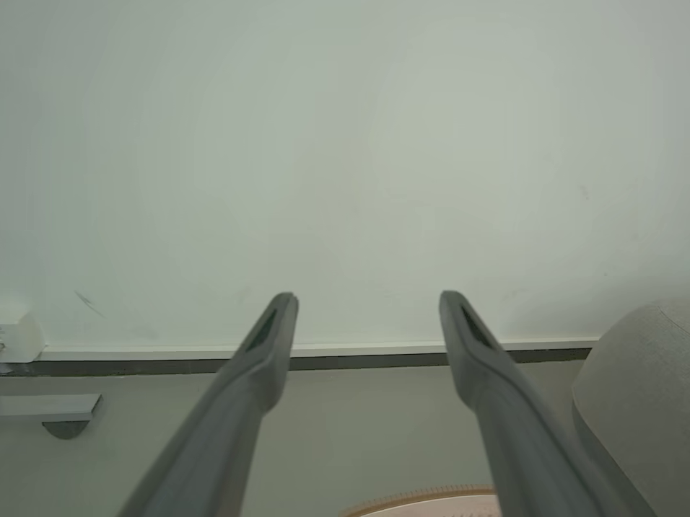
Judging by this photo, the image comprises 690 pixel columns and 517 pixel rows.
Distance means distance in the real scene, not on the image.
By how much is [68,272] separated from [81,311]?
0.266 ft

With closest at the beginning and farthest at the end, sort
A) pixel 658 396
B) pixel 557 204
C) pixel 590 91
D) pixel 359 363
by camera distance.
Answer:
pixel 658 396, pixel 590 91, pixel 557 204, pixel 359 363

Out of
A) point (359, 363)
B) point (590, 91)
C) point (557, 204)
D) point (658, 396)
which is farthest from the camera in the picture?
point (359, 363)

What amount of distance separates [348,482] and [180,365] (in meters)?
0.410

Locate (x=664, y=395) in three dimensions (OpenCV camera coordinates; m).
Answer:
(0.430, 0.184, 0.428)

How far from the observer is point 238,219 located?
60.4 centimetres

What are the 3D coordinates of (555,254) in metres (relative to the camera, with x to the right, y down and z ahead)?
(0.438, -0.008, 0.706)

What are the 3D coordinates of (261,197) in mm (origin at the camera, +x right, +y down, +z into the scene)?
(-137, -101, 591)

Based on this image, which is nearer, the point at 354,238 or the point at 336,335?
the point at 354,238

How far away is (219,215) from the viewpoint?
0.598 metres

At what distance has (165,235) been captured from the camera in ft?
1.977

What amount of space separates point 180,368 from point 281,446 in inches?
10.97

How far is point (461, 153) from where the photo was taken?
592 mm

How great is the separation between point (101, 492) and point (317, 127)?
0.650 meters

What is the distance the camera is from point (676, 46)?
1.761 ft

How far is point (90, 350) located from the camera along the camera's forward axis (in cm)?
68.5

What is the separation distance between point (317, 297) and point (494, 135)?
0.430 metres

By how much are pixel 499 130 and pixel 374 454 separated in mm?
599

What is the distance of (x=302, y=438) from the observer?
24.41 inches

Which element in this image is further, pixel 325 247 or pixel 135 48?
pixel 325 247

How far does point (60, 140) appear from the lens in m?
0.522

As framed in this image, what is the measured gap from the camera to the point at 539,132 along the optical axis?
1.925 feet

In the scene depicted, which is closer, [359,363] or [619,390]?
[619,390]
